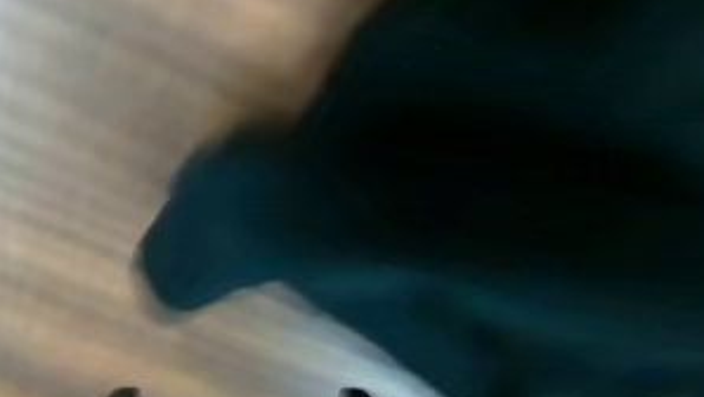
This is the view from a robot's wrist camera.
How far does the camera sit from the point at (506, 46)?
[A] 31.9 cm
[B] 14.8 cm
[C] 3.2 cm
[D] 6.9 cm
B
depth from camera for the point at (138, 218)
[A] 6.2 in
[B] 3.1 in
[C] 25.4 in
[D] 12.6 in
A
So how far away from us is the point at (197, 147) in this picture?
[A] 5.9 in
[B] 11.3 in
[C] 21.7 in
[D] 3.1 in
A
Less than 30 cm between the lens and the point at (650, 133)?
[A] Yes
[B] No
A
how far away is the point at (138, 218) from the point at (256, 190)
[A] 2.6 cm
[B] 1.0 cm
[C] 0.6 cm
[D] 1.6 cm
A
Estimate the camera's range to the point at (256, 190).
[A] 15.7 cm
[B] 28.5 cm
A
